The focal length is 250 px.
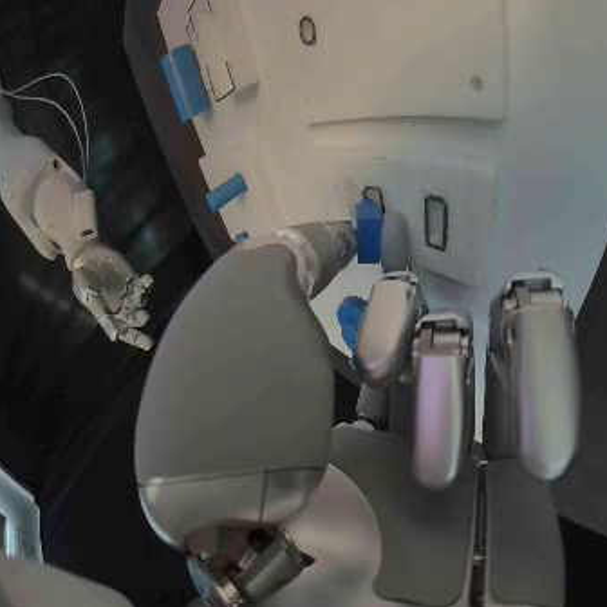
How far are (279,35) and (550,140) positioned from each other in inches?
5.35

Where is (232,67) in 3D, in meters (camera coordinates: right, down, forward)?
(-0.053, -0.124, 0.133)

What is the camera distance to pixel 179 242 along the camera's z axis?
118.0cm

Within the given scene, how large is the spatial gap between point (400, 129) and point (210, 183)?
10.54 inches

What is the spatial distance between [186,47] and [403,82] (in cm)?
21.8

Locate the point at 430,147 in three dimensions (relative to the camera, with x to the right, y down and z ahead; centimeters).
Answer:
(5.4, -5.5, 8.9)

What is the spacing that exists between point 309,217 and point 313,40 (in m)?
0.111

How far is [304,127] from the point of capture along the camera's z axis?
0.142 metres

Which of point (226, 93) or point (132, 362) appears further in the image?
point (132, 362)

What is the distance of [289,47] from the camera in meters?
0.106

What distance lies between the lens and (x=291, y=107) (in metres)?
0.140

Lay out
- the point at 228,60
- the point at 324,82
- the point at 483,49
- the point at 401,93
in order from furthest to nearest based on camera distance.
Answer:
the point at 228,60, the point at 324,82, the point at 401,93, the point at 483,49

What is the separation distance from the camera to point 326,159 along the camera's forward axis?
0.449 ft

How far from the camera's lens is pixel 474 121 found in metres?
0.069

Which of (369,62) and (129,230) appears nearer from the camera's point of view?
(369,62)

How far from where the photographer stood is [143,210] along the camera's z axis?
999mm

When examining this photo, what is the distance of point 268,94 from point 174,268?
48.89 inches

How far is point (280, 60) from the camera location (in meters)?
0.123

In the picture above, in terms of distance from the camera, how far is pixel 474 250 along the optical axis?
3.67 inches

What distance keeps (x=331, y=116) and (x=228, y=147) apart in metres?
0.162

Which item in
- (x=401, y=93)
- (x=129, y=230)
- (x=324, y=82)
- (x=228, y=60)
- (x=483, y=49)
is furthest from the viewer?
(x=129, y=230)

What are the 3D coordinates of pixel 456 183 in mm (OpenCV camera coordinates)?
(62, -40, 84)

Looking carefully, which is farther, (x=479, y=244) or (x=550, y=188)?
(x=479, y=244)
